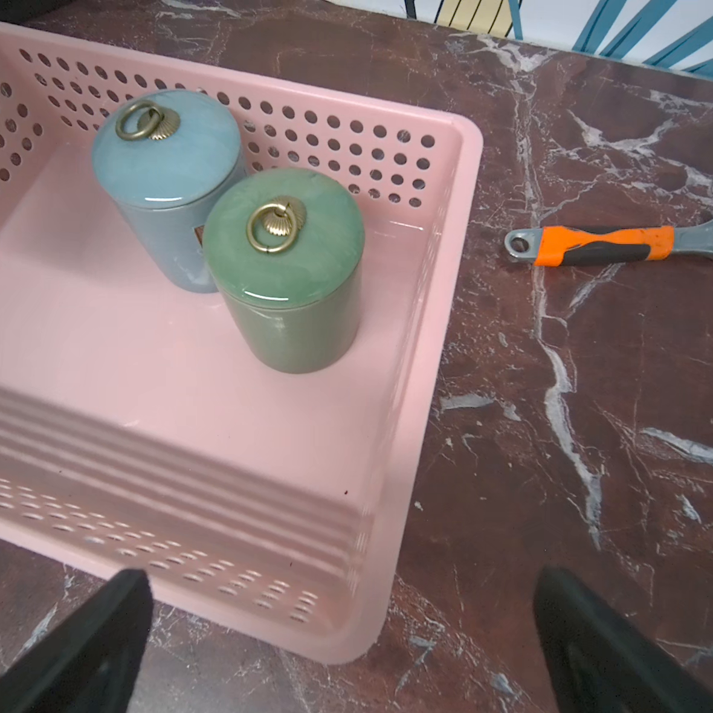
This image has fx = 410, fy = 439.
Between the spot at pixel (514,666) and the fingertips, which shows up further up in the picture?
The fingertips.
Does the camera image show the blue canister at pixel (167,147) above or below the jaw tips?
Above.
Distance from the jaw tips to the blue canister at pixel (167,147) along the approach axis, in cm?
~16.9 centimetres.
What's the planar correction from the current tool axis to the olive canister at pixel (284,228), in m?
0.028 metres left, 0.053 metres up.
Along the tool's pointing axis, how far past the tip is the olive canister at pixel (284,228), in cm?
~13.0 centimetres.
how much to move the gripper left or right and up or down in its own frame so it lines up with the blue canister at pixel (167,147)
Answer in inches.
3.6 inches left, 3.3 inches up.
